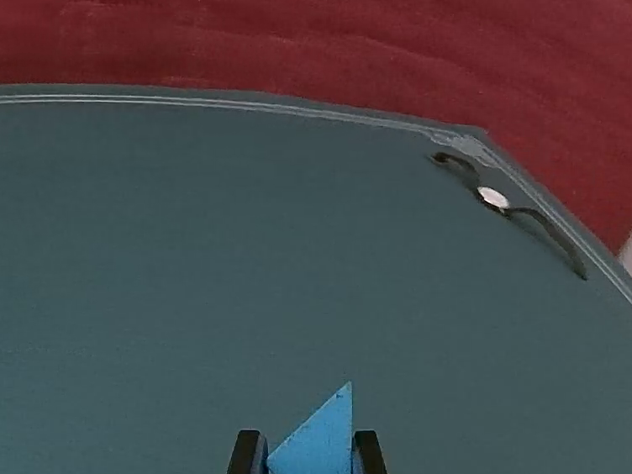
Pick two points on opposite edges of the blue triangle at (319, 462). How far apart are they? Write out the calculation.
True span ≈ 1.8 cm
Edges: (267, 461), (350, 463)
Span in the image = sqrt((350 - 267)^2 + (463 - 461)^2) = 83 px
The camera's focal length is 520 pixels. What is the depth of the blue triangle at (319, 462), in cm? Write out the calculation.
Depth = focal length * true span / span in the image = 520 * 1.8 / 83 = 11.3 cm
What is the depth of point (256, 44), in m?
0.436
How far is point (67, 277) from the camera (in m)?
0.232
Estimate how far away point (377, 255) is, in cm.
32.1
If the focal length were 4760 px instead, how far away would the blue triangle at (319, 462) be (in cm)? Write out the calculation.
Depth = focal length * true span / span in the image = 4760 * 1.8 / 83 = 103.2 cm
